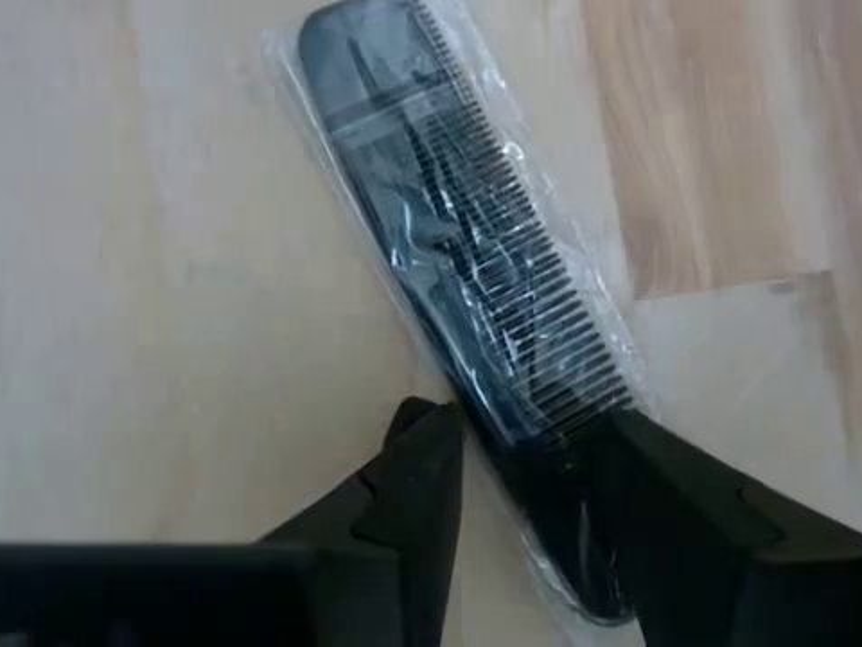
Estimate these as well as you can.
**how far to strafe and how far to raise or lower to aim at the wrapped black comb at (476,295)
Use m.**
0.010 metres to the left and 0.023 metres up to line up with the wrapped black comb at (476,295).

**How far forward of the tool tip is the wrapped black comb at (476,295), along the tool axis? Use m.**
Roughly 0.008 metres ahead of the tips.

